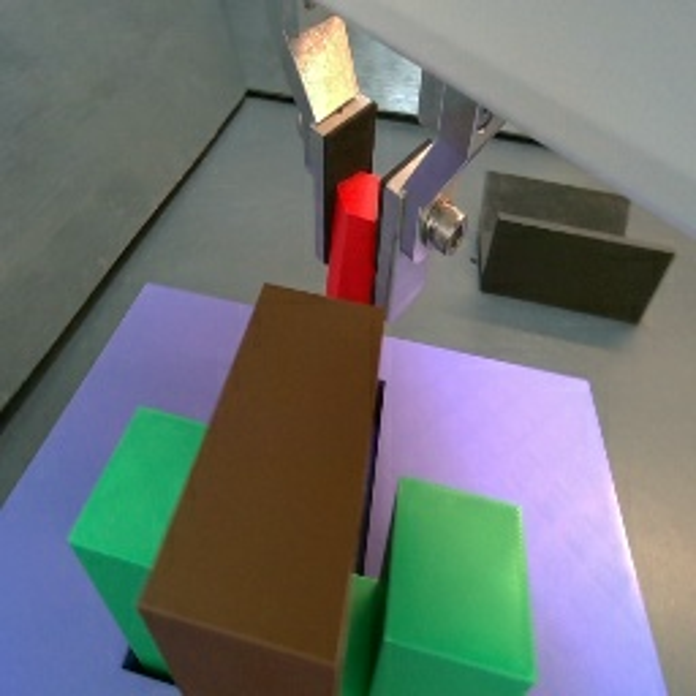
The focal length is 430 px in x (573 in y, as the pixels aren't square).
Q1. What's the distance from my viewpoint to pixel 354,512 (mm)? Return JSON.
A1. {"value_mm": 73}

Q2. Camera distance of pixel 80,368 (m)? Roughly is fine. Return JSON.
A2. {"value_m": 0.26}

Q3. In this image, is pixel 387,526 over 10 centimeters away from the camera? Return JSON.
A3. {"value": true}

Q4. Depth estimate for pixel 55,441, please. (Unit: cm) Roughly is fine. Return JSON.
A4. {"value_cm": 17}

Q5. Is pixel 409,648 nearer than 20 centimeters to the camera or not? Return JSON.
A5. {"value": true}

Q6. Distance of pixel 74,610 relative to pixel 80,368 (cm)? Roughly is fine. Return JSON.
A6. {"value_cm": 16}

